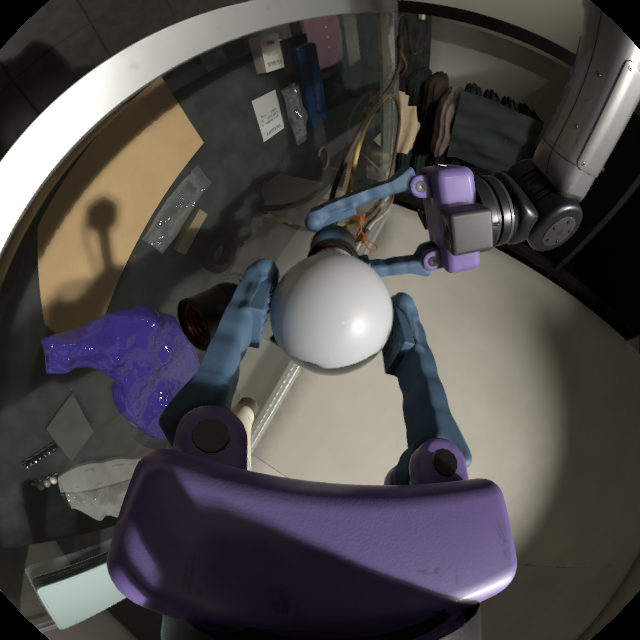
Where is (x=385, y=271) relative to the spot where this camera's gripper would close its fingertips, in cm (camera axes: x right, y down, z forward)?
(5.0, -3.0, 7.2)

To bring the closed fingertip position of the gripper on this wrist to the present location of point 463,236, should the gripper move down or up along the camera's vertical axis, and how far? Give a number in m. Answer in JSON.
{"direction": "up", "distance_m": 0.046}

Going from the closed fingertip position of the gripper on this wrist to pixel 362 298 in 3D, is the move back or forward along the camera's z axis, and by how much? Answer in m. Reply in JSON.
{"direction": "back", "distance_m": 0.038}

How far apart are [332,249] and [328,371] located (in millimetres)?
79

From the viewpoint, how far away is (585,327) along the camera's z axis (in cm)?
41.7

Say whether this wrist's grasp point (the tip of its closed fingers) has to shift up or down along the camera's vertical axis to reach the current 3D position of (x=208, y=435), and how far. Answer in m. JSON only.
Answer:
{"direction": "down", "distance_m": 0.038}

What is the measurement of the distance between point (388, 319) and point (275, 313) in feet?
0.160

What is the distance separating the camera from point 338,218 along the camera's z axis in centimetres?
18.1

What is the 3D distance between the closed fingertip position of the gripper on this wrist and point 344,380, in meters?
0.380

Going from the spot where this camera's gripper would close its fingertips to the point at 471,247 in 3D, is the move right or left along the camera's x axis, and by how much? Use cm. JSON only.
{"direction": "right", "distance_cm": 10.1}

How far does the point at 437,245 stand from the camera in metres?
0.193

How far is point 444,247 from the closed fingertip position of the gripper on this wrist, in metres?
0.113

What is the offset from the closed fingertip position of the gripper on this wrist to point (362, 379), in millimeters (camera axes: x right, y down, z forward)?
(78, 128, 349)

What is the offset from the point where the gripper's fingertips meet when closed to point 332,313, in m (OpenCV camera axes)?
(-0.001, 0.008, -0.041)

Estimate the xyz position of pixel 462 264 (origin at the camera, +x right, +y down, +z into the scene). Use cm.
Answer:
(11.7, -4.5, 18.1)

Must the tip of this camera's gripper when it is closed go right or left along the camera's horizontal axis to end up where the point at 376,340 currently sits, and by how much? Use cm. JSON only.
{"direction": "right", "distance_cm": 1.8}

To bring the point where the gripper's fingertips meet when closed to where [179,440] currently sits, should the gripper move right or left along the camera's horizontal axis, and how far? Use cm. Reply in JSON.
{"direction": "left", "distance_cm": 3.9}

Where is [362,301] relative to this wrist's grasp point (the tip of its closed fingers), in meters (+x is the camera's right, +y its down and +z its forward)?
(0.010, 0.004, -0.039)

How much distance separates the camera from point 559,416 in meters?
0.370
